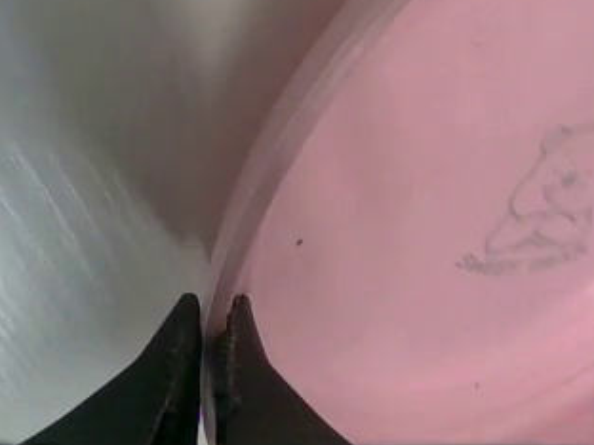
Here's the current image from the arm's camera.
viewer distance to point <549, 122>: 16 cm
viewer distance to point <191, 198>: 15 cm
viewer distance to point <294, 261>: 16 cm
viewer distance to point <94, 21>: 12 cm
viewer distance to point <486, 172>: 17 cm
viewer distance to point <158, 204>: 15 cm
